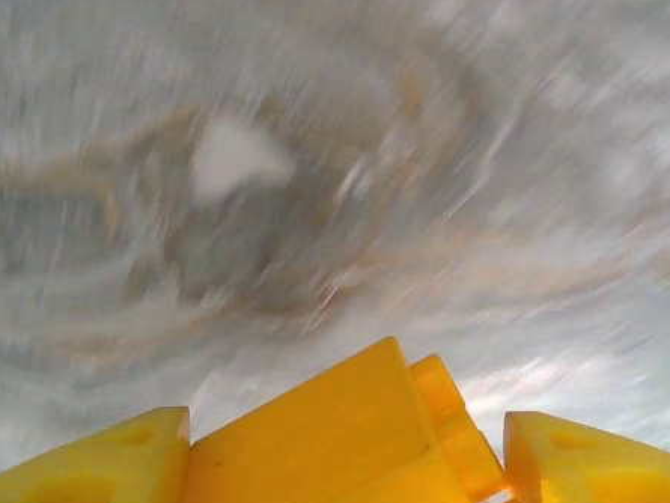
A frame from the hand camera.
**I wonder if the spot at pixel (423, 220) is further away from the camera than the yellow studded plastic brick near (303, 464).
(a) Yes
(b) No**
a

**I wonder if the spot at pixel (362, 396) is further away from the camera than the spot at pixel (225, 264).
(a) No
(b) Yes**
a

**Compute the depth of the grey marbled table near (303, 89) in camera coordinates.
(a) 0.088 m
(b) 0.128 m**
b

